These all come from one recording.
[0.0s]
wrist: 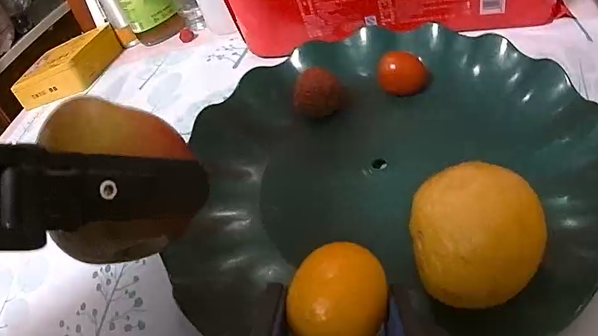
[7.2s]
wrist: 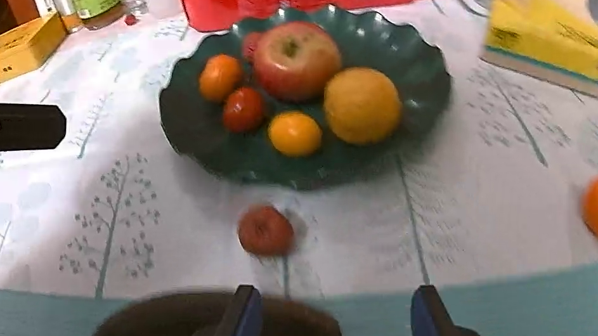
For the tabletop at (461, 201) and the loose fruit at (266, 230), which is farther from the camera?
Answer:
The tabletop.
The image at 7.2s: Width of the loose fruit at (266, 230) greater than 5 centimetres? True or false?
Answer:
False.
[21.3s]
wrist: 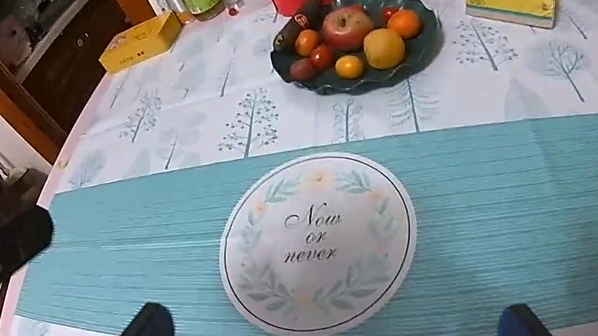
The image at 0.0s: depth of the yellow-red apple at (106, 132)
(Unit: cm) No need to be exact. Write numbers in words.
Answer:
Eleven centimetres.
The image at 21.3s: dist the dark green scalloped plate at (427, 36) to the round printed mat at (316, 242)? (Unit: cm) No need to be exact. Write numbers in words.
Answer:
Thirty-one centimetres.
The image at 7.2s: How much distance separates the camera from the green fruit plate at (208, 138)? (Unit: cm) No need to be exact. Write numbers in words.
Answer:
Twenty-eight centimetres.
